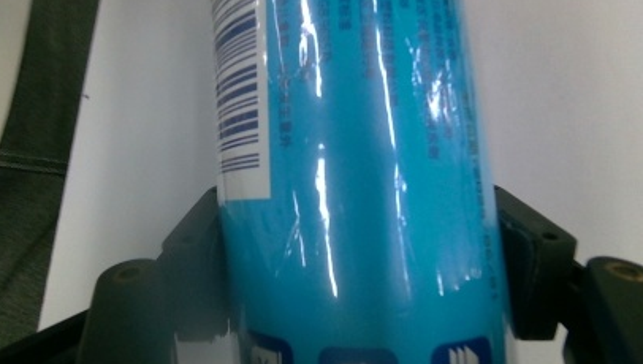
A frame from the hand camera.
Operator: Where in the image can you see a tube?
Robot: (357, 189)
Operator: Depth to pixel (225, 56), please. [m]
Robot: 0.076 meters
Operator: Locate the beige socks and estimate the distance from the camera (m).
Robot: I don't see any beige socks in this image.
